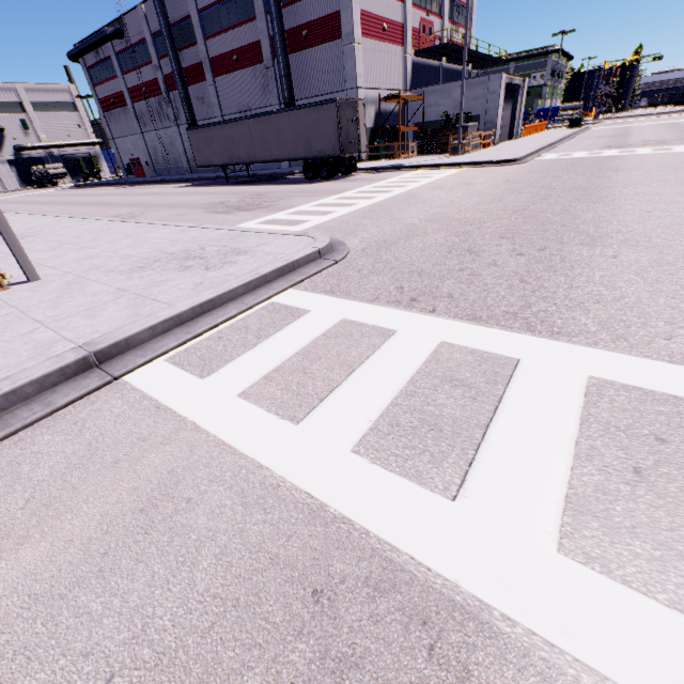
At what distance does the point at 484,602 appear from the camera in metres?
1.76

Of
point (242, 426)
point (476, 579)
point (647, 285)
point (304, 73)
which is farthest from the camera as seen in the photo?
point (304, 73)

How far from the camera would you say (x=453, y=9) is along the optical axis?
3453 cm

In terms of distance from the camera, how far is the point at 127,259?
25.4 feet

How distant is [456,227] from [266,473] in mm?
7595

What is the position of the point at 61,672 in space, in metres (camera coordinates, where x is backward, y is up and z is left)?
(-1.69, -1.63, 1.39)

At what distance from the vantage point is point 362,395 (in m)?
3.25

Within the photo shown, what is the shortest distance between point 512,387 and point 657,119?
67671 millimetres

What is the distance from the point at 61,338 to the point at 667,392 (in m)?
6.58

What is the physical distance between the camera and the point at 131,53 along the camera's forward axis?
3734 cm

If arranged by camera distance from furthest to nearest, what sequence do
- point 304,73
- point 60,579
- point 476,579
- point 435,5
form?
1. point 435,5
2. point 304,73
3. point 60,579
4. point 476,579

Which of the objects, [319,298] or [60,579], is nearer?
[60,579]

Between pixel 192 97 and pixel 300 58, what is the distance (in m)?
15.0

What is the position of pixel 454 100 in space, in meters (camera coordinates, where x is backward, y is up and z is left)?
(-28.84, 20.33, -9.51)

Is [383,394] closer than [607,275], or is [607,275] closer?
[383,394]

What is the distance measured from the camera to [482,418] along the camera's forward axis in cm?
285

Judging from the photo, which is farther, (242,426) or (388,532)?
(242,426)

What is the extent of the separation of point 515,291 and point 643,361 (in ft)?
6.22

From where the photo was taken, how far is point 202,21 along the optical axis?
3031 cm

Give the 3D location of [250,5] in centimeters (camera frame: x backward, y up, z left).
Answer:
(-2714, 2667, 725)

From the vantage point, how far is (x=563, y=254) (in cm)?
593

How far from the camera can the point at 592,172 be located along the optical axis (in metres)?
13.2

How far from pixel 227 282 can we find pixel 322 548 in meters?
4.50
